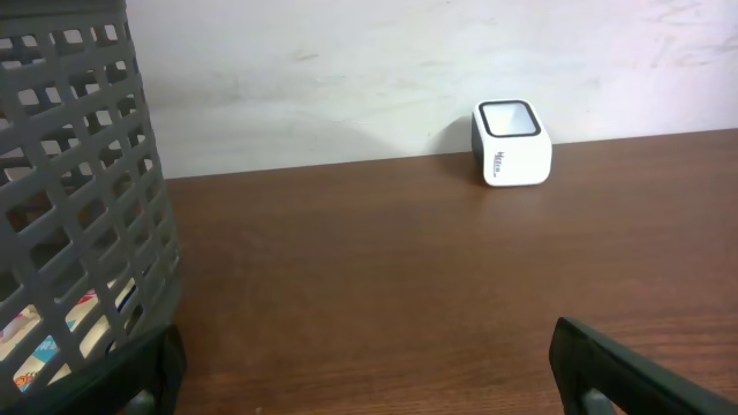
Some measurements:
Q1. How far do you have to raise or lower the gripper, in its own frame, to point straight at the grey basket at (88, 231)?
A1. 33 mm down

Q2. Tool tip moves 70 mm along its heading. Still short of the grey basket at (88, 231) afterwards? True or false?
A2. true

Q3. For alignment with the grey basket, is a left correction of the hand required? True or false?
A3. true

